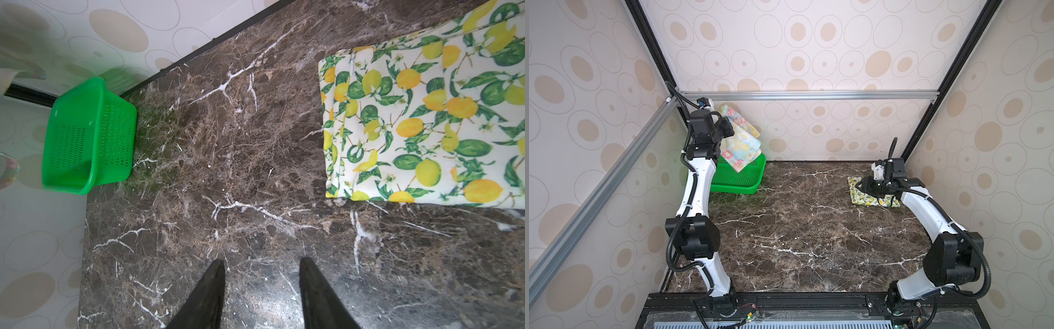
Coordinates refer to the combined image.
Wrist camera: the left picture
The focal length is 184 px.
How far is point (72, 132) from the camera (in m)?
0.618
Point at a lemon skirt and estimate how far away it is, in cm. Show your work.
Location: (426, 120)
Opposite edges: (421, 31), (421, 203)
Apparent size = 203 - 31 = 172 px
True size ≈ 18.3 cm
Depth = focal length · true size / apparent size = 184 · 18.3 / 172 = 19.6 cm
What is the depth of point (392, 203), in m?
0.217
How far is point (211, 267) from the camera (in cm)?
8.4
